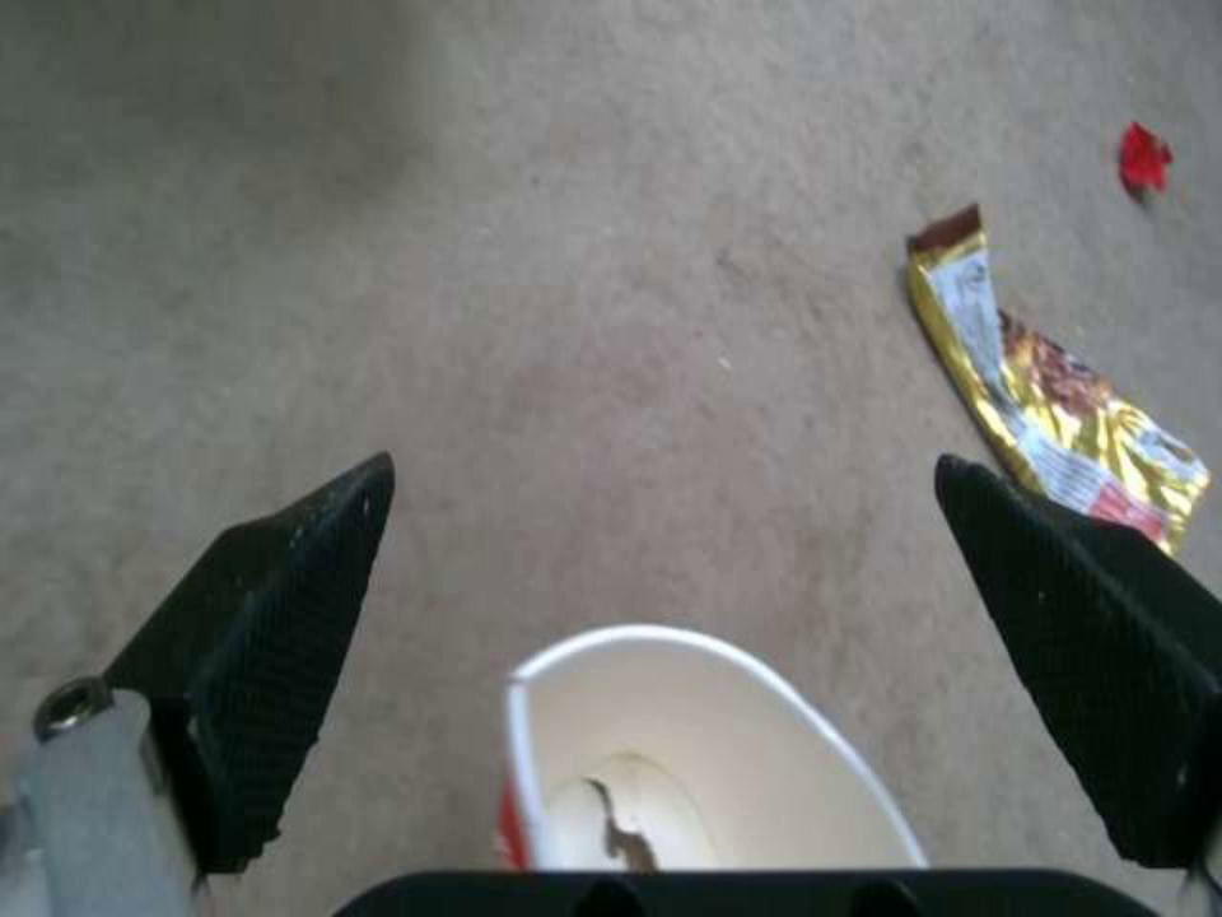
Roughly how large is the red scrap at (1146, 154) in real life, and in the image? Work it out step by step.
Actual size ~ 5.0 cm
Edge pixels: (1146, 129), (1146, 187)
Size in the image = 187 - 129 = 58 px
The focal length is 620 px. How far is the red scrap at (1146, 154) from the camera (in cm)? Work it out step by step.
Depth = focal length * actual size / size in the image = 620 * 5.0 / 58 = 53.4 cm
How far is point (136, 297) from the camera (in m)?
0.219
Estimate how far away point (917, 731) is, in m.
0.274
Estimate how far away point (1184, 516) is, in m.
0.342
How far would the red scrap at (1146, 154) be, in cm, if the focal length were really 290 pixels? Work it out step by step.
Depth = focal length * actual size / size in the image = 290 * 5.0 / 58 = 25.0 cm
